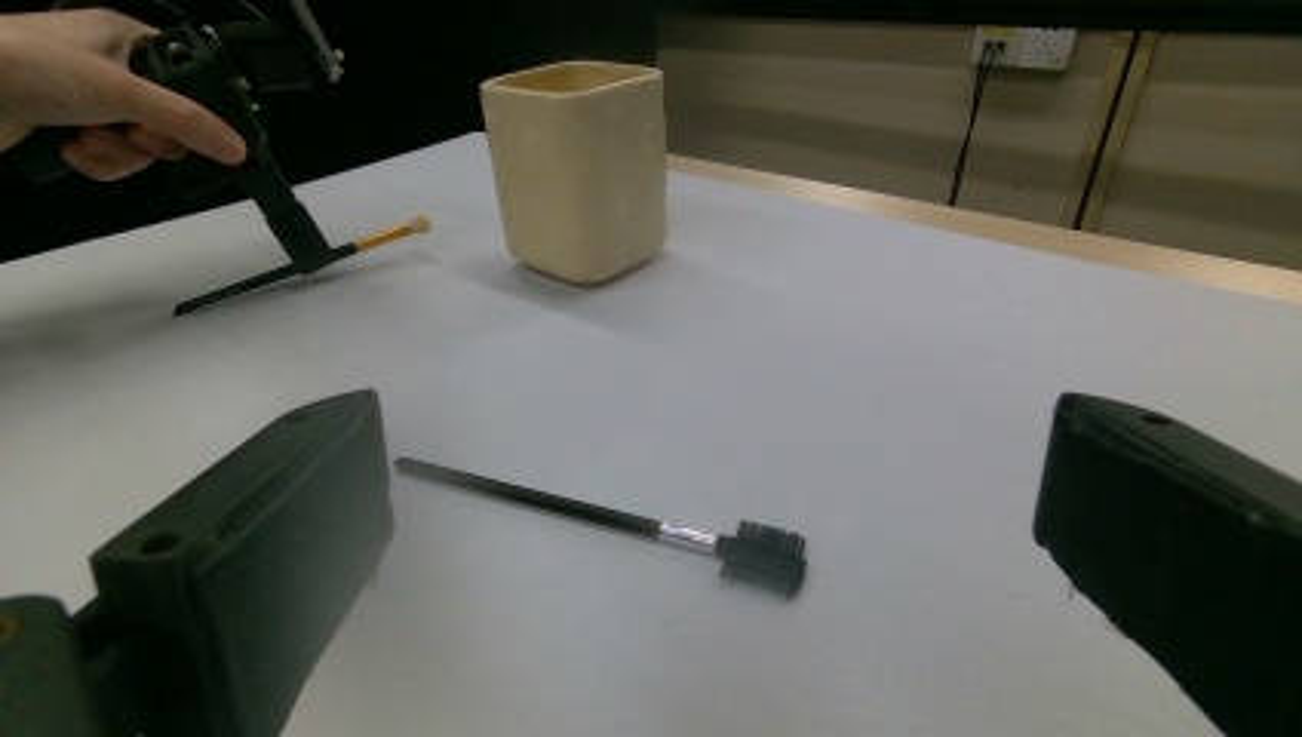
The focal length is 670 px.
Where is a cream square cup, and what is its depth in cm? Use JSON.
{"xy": [572, 112], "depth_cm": 33.2}
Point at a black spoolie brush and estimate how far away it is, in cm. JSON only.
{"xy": [763, 554], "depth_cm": 21.5}
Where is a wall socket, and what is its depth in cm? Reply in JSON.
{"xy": [1033, 47], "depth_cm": 120.6}
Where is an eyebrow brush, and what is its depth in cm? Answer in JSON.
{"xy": [419, 222], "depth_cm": 45.4}
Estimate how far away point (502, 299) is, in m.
0.386
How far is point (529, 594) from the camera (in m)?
0.213
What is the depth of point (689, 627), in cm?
20.0
